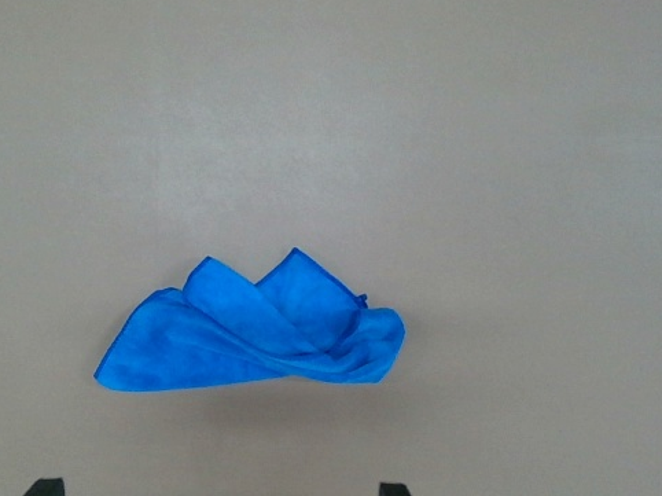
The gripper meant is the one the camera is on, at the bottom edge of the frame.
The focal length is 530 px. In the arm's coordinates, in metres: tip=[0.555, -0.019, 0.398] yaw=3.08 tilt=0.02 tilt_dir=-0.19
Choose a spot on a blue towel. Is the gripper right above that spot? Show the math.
Blue towel: at (223, 331)
Spot straight below the gripper: (255, 315)
Error right in the image ≈ -0.033 m
Error up in the image ≈ -0.015 m
Image right, in the arm's axes = (cos(yaw), sin(yaw)) = (cos(3.08), sin(3.08)) = (-0.998, 0.062)
Image up, in the arm's axes = (-sin(yaw), cos(yaw)) = (-0.062, -0.998)
Move = error right × image right + error up × image up = -0.033 × (-0.998, 0.062) + (-0.015) × (-0.062, -0.998) = (0.034, 0.013) m
Target = tip + move = (0.555, -0.019) + (0.034, 0.013) = (0.589, -0.006) m
Distance to move = √(0.034² + 0.013²) = 0.036 m
Lined up (within 0.02 m)? 0.036 ≥ 0.02, so no
